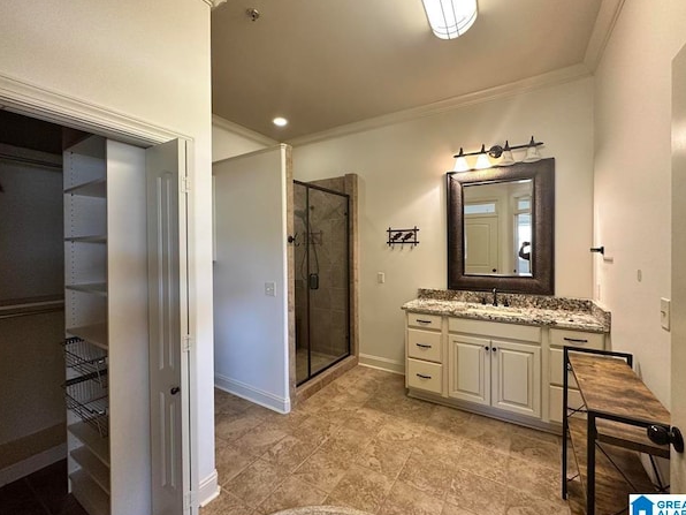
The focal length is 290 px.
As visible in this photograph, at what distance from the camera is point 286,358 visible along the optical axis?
8.59 ft

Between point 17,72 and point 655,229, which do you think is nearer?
point 17,72

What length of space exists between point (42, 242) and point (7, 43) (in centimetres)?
160

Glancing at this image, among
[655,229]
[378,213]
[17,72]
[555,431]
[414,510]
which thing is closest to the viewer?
[17,72]

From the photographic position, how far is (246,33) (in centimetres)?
203

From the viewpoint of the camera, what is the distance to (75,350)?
185cm

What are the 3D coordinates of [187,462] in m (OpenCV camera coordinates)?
(-0.70, 0.92, 1.37)

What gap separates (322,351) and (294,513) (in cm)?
214

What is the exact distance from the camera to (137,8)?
136 centimetres

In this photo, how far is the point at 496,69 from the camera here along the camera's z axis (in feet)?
7.94

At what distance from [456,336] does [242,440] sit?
1901 mm

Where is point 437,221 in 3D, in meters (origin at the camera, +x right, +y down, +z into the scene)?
(1.02, -0.39, 3.12)

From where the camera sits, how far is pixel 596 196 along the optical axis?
7.54 feet

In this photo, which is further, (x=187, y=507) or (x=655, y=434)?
(x=187, y=507)

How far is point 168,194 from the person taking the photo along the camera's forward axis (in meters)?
1.39

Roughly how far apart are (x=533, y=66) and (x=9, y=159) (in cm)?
389

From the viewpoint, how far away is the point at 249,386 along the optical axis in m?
2.88

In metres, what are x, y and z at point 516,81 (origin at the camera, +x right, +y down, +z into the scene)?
(1.56, -1.59, 2.58)

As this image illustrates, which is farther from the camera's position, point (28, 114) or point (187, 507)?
point (187, 507)

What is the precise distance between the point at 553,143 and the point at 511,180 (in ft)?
1.41

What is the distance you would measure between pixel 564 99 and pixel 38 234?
13.9 feet

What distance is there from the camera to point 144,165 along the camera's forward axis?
1.54m

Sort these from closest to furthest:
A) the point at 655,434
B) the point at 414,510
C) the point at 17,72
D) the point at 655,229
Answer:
the point at 655,434 < the point at 17,72 < the point at 655,229 < the point at 414,510
